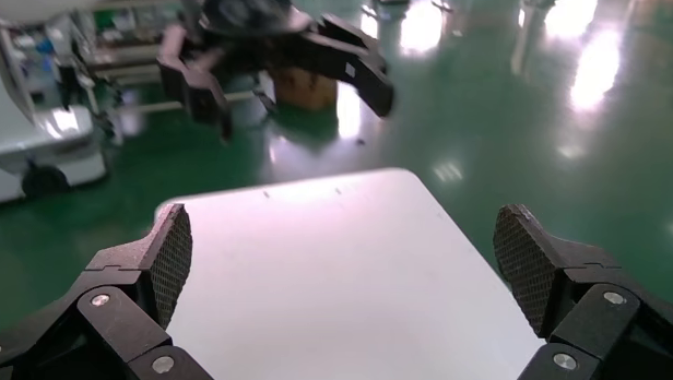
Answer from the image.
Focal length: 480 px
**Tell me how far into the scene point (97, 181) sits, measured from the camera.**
219.9 centimetres

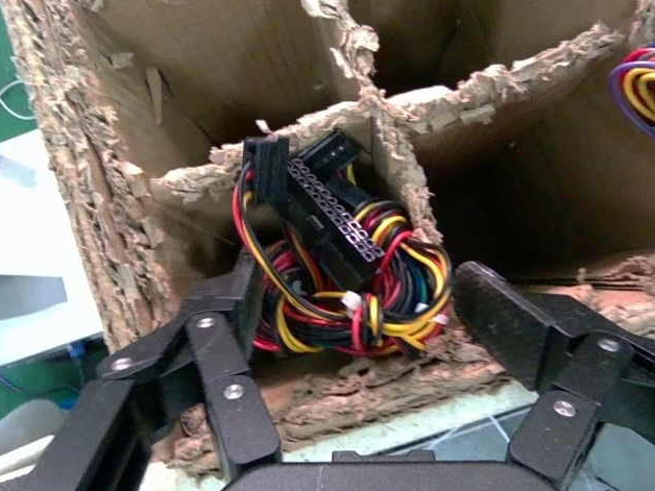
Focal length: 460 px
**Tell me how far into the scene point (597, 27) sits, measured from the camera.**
15.8 centimetres

